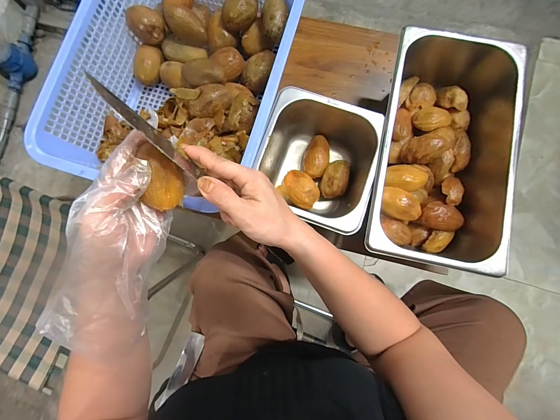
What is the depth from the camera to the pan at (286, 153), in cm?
40.0
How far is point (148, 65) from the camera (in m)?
0.428
